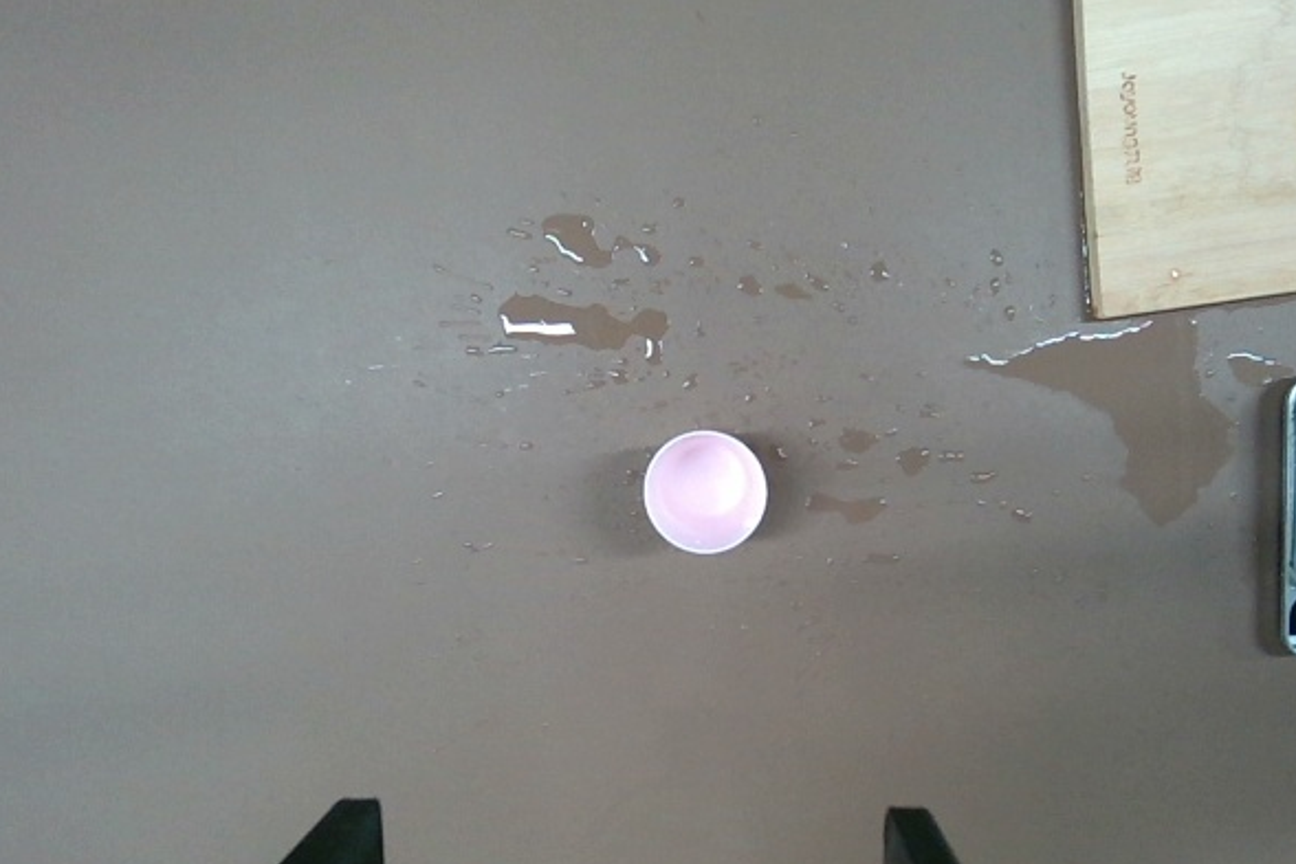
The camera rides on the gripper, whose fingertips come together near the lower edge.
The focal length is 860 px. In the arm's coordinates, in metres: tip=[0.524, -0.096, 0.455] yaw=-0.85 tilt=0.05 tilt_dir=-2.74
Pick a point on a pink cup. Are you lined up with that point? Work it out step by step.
Pink cup: pixel (705, 491)
Spot straight below the gripper: (684, 535)
Gap right in the picture ~ 0.015 m
Gap up in the picture ~ 0.035 m
Picture right, in the arm's axes = (cos(yaw), sin(yaw)) = (cos(-0.85), sin(-0.85)) = (0.660, -0.751)
Picture up, in the arm's axes = (-sin(yaw), cos(yaw)) = (0.751, 0.660)
Move = gap right * picture right + gap up * picture up = 0.015 * (0.660, -0.751) + 0.035 * (0.751, 0.660) = (0.036, 0.012) m
Goal = tip + move = (0.524, -0.096) + (0.036, 0.012) = (0.560, -0.084) m
Length of the move = sqrt(0.036**2 + 0.012**2) = 0.038 m
Lined up (within 0.02 m)? 0.038 >= 0.02, so no
